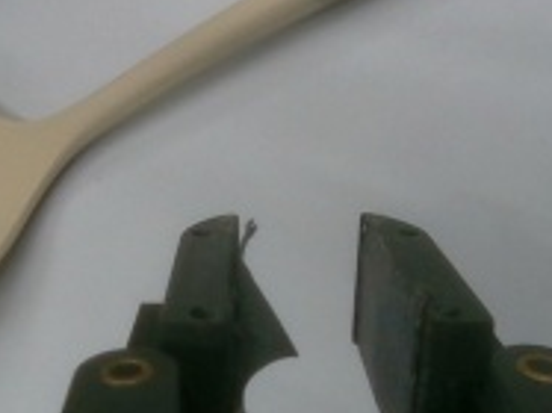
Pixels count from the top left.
Along the viewing direction, how far away is pixel (453,317)? Roughly 73 millimeters.
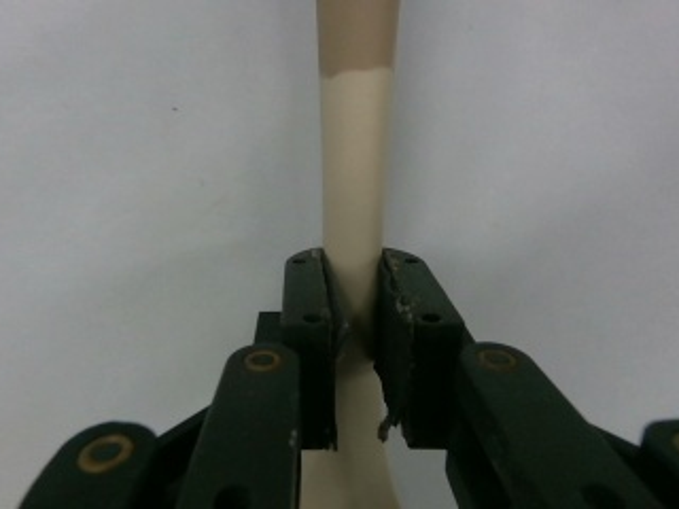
Along the viewing direction, how far away is the beige plastic utensil at pixel (353,213)? Roughly 95 millimeters.
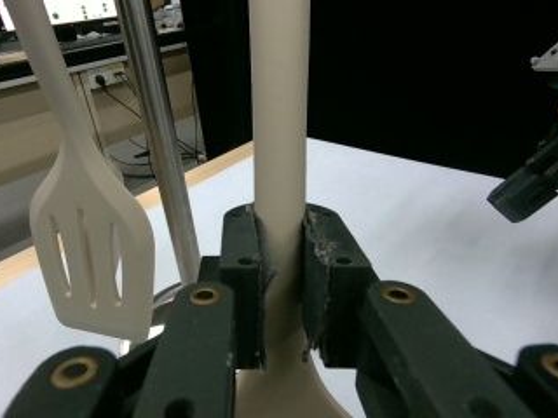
Along the viewing direction, how far away is the slotted spatula at pixel (95,253)? Roughly 187 millimeters.
